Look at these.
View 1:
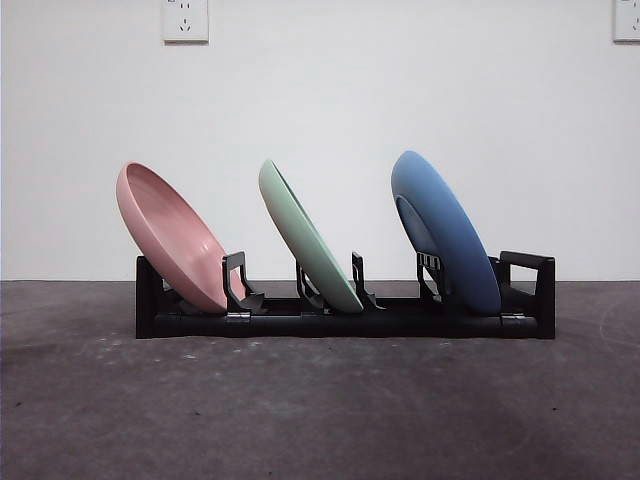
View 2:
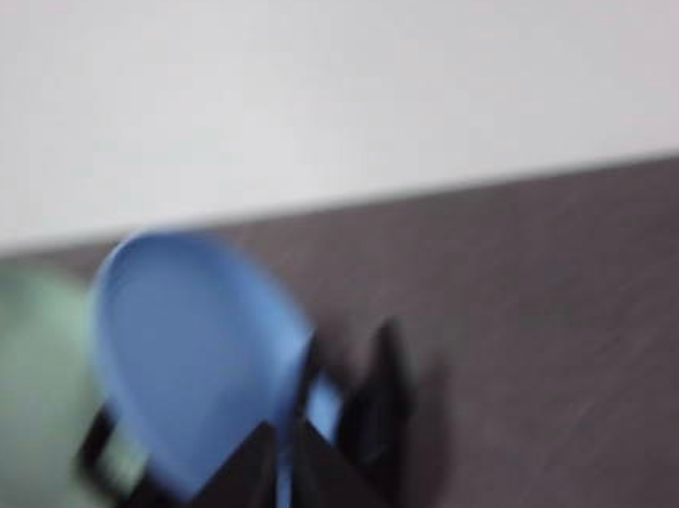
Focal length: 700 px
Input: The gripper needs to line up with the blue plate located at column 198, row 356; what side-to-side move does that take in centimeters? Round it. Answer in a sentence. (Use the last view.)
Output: Seen from the wrist camera, the blue plate located at column 198, row 356 is offset from the fingertips by 5 centimeters left.
